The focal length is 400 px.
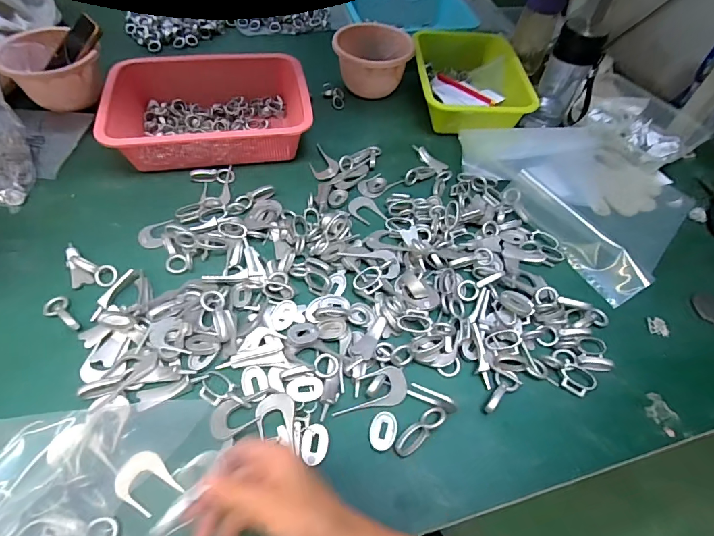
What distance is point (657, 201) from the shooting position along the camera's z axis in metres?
0.66

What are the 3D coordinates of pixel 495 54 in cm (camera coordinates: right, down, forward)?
(28.5, -44.1, 82.8)

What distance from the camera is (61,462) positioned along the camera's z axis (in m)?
0.37

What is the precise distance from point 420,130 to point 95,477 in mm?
683

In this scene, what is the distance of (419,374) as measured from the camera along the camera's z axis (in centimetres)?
45.0

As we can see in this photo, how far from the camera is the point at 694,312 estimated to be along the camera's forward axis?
535mm

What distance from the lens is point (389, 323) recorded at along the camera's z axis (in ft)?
1.54

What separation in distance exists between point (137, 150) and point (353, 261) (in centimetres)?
37.5

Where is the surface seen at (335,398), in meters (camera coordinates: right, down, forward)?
(-0.023, 0.140, 0.428)

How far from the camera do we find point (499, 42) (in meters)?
0.82

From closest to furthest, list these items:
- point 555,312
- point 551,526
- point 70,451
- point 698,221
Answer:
1. point 70,451
2. point 555,312
3. point 698,221
4. point 551,526

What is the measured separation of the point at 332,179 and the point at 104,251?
0.34m

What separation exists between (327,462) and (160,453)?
160 mm

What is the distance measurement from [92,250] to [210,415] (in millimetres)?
286

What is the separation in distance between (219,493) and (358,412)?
0.17 m

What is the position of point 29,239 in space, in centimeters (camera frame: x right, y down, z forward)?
(-43.5, -3.8, 53.2)

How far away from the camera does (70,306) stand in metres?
0.48

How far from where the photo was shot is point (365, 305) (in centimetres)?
49.9

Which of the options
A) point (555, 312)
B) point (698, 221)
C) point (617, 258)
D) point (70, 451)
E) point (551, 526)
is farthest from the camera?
point (551, 526)

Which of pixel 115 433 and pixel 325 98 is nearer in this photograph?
pixel 115 433

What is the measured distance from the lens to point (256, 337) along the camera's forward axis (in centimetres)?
45.1

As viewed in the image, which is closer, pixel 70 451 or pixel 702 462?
pixel 70 451

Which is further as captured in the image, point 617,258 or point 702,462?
point 702,462
